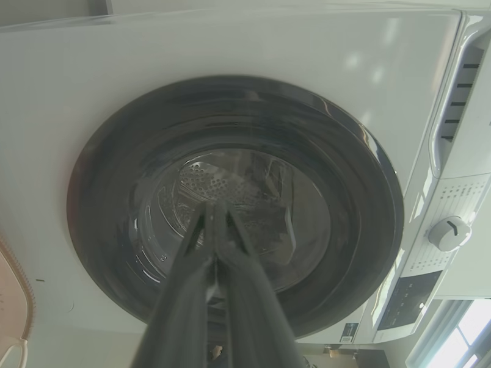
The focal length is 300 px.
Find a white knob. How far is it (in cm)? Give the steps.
Location: (449, 233)
Opposite edges: (437, 246), (463, 220)
Span in pixels = √((463 - 437)² + (246 - 220)²) = 37 px
Actual span ≈ 5.9 cm
Depth = focal length · actual span / span in pixels = 300 · 5.9 / 37 = 47.8 cm
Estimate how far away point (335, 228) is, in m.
0.436
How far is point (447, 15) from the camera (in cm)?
30.7
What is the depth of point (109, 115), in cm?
38.4
